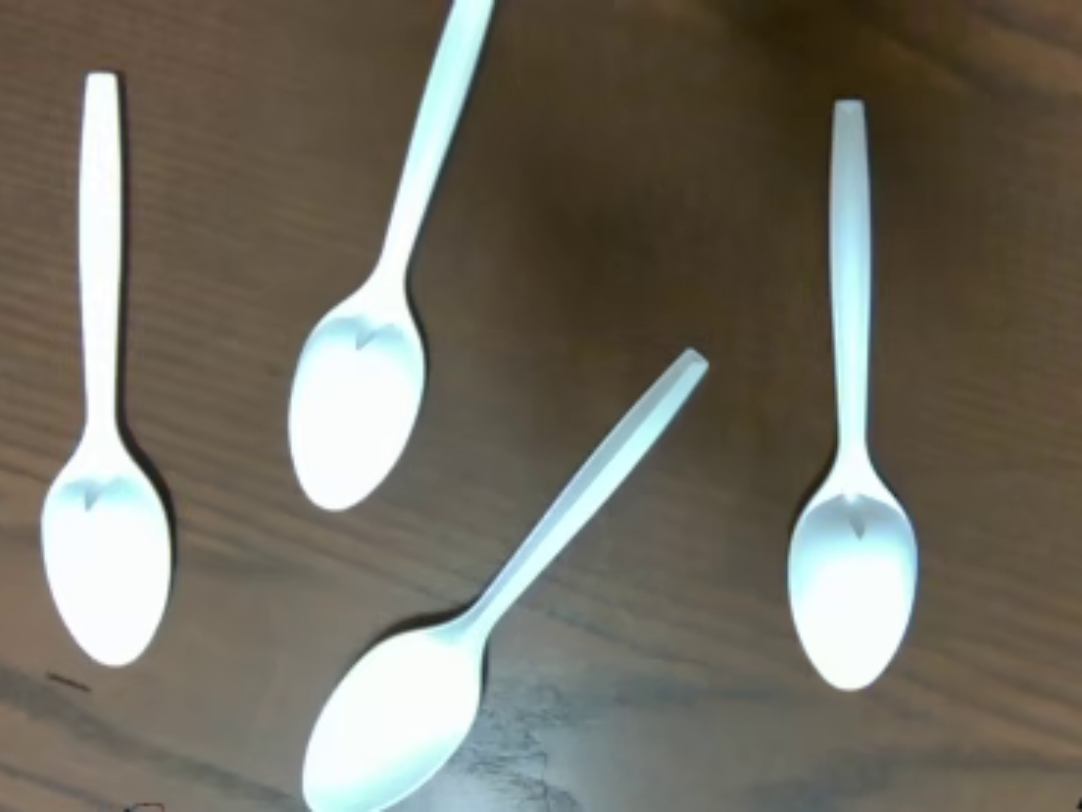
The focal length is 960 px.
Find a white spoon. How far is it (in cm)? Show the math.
Pixel: (101, 516)
Edges: (105, 75), (105, 663)
Span in the image = 663 - 75 = 588 px
Actual span ≈ 17.0 cm
Distance from the camera = focal length × actual span / span in the image = 960 × 17.0 / 588 = 27.8 cm
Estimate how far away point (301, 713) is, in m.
0.283
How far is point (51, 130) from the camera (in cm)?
27.3
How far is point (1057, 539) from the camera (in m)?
0.282
